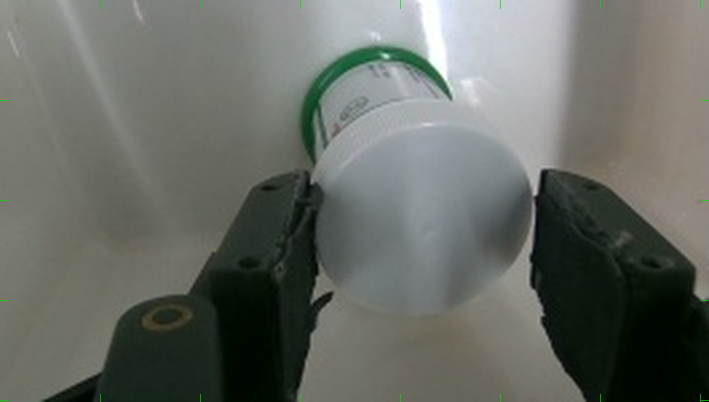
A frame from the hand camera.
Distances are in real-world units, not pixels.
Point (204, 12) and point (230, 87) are 0.020 m apart.
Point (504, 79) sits 0.156 m from the camera.
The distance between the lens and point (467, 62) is 0.153 m.
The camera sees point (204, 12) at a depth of 0.140 m.
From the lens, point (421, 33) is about 0.148 m away.
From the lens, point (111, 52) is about 0.143 m away.
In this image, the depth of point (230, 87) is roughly 0.151 m.
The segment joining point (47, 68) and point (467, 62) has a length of 0.105 m.
